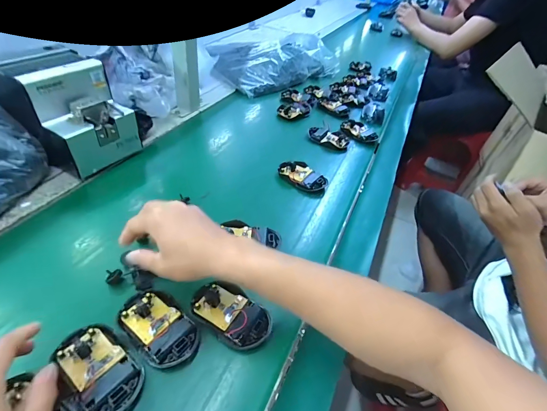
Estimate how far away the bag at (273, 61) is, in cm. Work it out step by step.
Opposite edges: (215, 73), (335, 54)
True span ≈ 36.8 cm
Span in pixels = √((335 − 215)² + (73 − 54)²) = 121 px
Focal length ≈ 300 px
Depth = focal length × true span / span in pixels = 300 × 36.8 / 121 = 91.2 cm
